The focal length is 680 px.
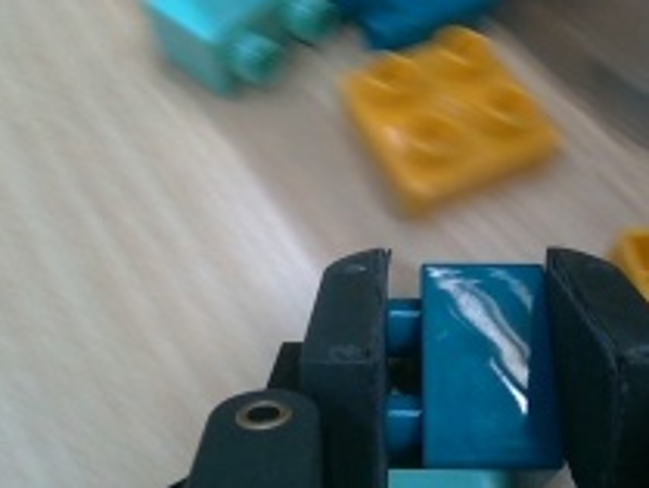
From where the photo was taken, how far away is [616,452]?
6.1 cm

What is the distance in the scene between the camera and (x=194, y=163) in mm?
135

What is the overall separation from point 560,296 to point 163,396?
0.066 meters

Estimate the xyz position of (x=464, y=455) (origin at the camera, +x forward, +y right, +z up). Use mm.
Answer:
(73, 16, -23)

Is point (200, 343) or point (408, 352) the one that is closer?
point (408, 352)

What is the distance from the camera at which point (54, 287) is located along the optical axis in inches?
4.85

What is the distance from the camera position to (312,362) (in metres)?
0.068

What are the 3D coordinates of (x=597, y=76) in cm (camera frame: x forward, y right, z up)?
(13.9, 5.8, 3.6)

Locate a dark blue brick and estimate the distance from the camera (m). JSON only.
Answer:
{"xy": [492, 362], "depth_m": 0.079}

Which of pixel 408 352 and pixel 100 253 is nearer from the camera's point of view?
pixel 408 352

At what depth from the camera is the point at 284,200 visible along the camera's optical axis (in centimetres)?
13.0

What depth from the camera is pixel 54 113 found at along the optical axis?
144mm

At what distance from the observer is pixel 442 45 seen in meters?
0.132

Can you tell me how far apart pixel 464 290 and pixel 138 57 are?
99 mm

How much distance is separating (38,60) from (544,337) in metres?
0.123

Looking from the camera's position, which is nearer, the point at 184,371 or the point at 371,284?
the point at 371,284

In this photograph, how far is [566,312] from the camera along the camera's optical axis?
75mm
